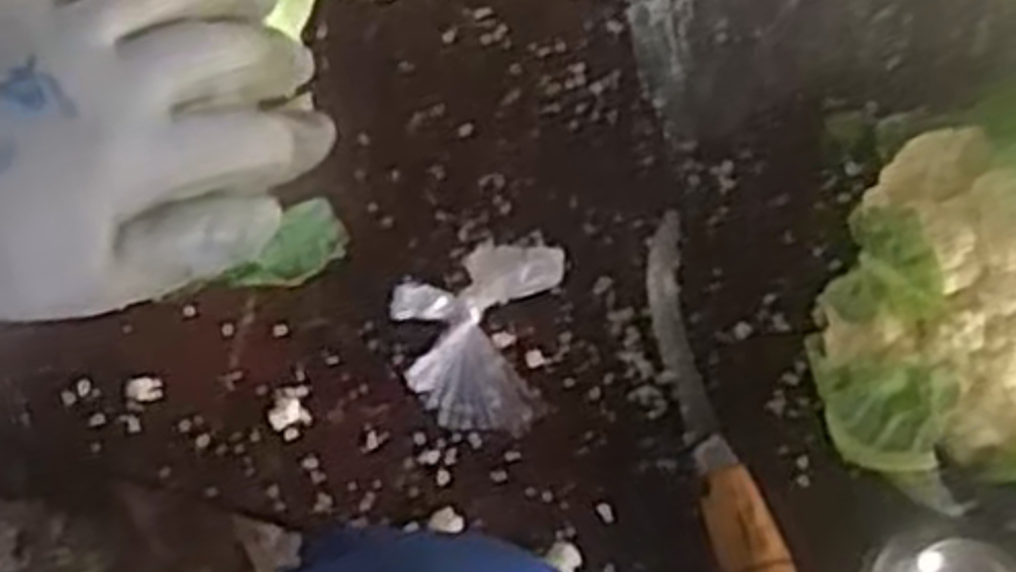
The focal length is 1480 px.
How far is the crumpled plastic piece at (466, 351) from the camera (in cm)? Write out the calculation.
Endpoints: (481, 243), (481, 436)
Actual size ≈ 7.3 cm
Size in the image = 436 - 243 = 193 px
Distance from the camera = focal length · actual size / size in the image = 1480 · 7.3 / 193 = 56.0 cm
